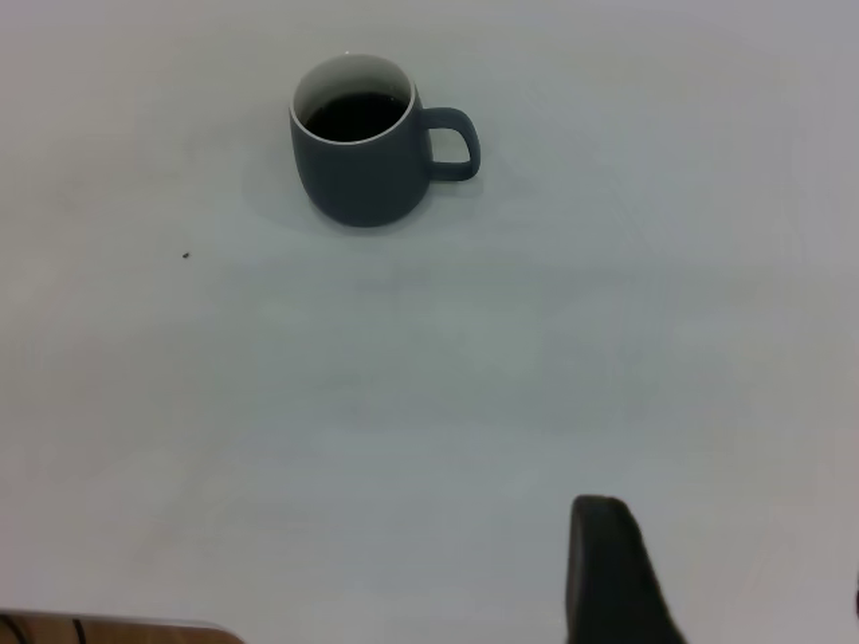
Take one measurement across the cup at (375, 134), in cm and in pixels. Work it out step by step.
Actual span: about 11.4 cm
Edges: (332, 59), (417, 205)
Apparent span = sqrt((417 - 332)^2 + (205 - 59)^2) = 169 px
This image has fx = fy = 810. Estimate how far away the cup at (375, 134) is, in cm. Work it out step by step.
Depth = focal length * actual span / apparent span = 810 * 11.4 / 169 = 54.6 cm
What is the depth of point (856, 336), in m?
0.518
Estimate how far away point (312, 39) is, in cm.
66.8
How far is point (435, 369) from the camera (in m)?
0.519
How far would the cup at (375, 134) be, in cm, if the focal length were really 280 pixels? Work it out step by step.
Depth = focal length * actual span / apparent span = 280 * 11.4 / 169 = 18.9 cm
